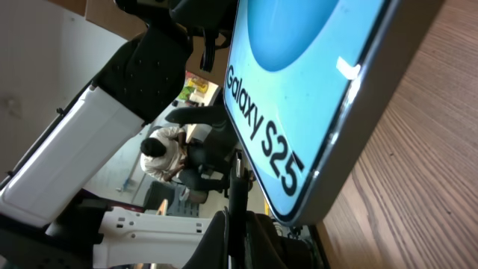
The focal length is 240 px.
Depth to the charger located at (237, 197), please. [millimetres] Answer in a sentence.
The scene depth at the charger located at (237, 197) is 87 millimetres.
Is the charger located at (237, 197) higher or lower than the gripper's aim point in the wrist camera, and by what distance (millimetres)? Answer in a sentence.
In the wrist view, the vertical jog that puts the tool tip in line with the charger located at (237, 197) is 14 millimetres up.
